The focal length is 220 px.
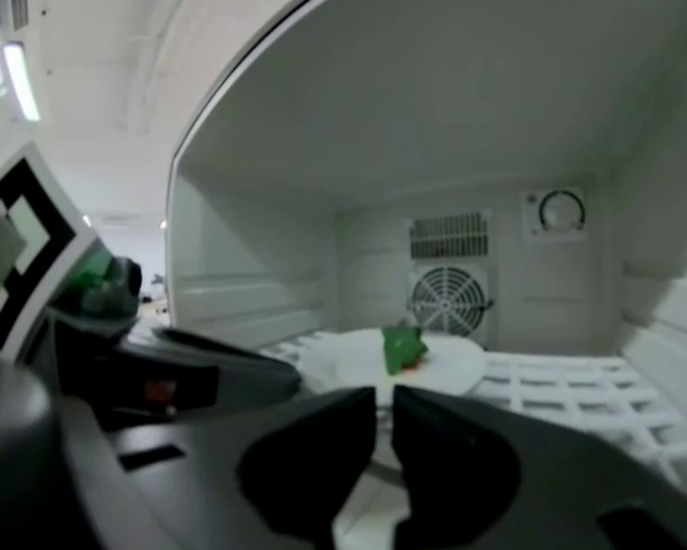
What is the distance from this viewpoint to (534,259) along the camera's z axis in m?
0.162

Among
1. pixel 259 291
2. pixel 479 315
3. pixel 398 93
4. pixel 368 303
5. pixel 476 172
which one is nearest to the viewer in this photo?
pixel 398 93

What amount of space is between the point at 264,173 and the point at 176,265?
0.381ft

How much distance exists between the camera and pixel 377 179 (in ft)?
0.695

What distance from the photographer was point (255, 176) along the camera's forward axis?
205 millimetres

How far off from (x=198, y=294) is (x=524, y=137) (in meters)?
0.298

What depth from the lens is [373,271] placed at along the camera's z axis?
0.283 metres

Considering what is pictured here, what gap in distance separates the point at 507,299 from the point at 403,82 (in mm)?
204

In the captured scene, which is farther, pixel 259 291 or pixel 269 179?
pixel 259 291

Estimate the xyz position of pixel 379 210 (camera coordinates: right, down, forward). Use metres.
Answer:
(0.044, -0.083, 0.272)

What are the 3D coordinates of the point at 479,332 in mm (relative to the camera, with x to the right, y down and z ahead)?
(139, 60, 195)

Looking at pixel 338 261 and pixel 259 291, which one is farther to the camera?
pixel 338 261

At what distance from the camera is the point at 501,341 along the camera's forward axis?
18.4 centimetres

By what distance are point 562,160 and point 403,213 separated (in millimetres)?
172

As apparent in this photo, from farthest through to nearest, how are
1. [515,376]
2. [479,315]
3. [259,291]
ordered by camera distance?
[259,291] → [479,315] → [515,376]

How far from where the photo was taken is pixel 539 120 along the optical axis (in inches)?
3.42

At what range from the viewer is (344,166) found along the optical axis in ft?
0.621

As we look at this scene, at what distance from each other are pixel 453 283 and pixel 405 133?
15.1 centimetres

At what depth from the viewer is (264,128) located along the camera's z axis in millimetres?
136

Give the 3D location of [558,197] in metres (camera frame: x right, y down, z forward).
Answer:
(0.199, -0.078, 0.142)

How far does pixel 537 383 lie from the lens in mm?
107

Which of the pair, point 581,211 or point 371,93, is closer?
point 371,93

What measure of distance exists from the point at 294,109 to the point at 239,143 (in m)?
0.059
